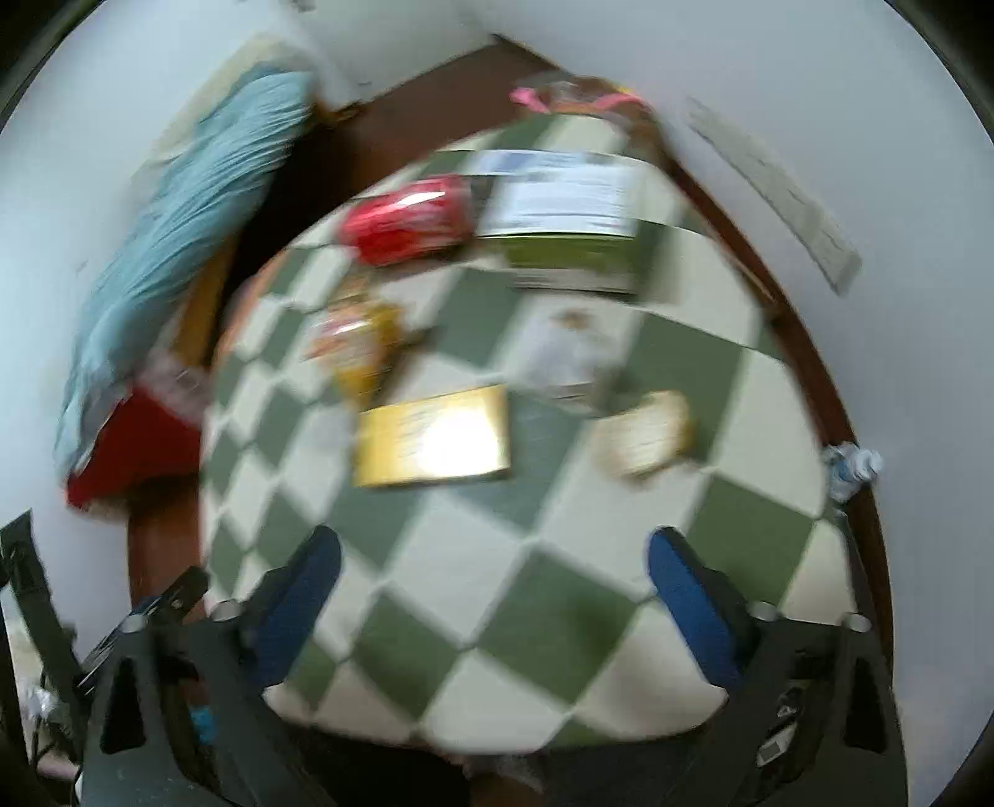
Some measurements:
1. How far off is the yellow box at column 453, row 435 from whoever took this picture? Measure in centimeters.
23.8 centimeters
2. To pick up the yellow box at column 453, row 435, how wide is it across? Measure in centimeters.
5.4 centimeters
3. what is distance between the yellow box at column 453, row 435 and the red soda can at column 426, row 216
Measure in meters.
0.167 meters
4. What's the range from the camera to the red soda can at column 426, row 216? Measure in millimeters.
260 millimeters
